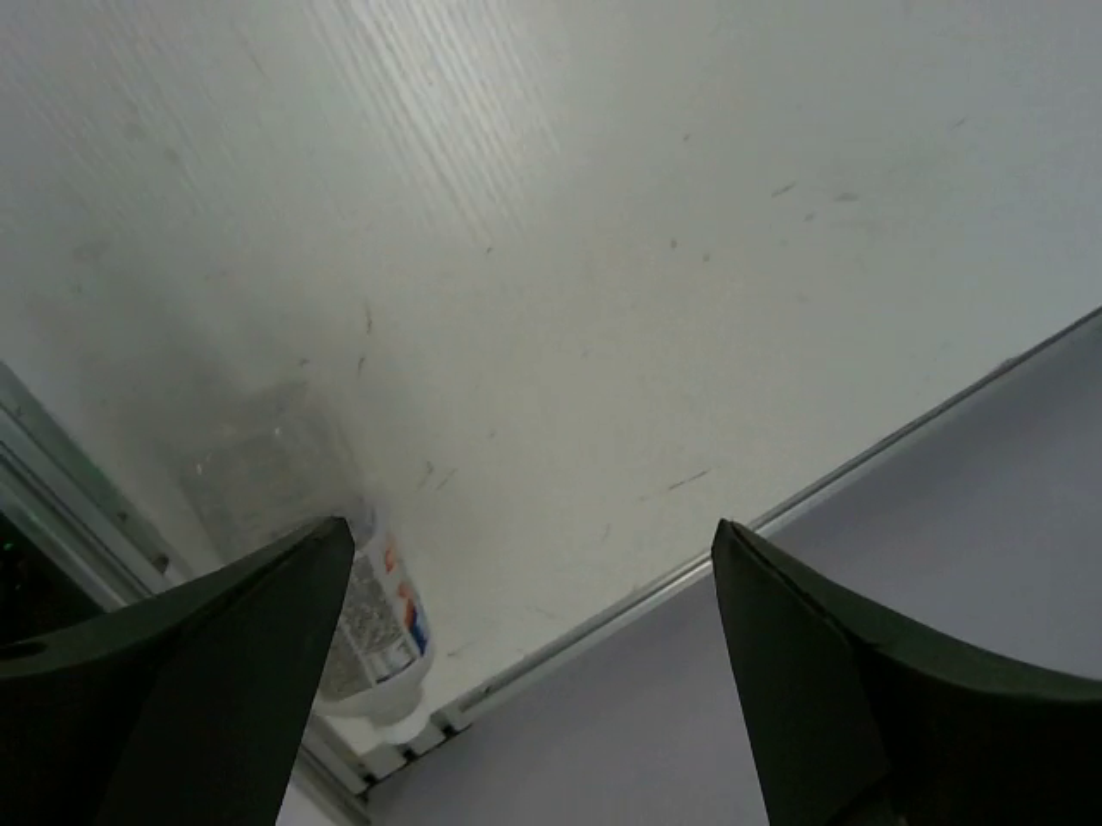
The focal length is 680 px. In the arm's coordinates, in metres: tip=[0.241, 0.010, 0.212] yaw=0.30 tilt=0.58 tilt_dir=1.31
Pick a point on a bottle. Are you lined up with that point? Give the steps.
Bottle: pixel (272, 472)
Where the gripper would land: (404, 300)
Gap right in the image ≈ -0.072 m
Gap up in the image ≈ -0.083 m
Image right, in the arm's axes = (cos(yaw), sin(yaw)) = (cos(0.30), sin(0.30)) = (0.955, 0.296)
Image up, in the arm's axes = (-sin(yaw), cos(yaw)) = (-0.296, 0.955)
Move = gap right * image right + gap up * image up = -0.072 * (0.955, 0.296) + (-0.083) * (-0.296, 0.955) = (-0.044, -0.101) m
Goal = tip + move = (0.241, 0.010) + (-0.044, -0.101) = (0.197, -0.091) m
Distance to move = sqrt((-0.044)^2 + (-0.101)^2) = 0.110 m
Lined up (within 0.02 m)? 0.110 >= 0.02, so no
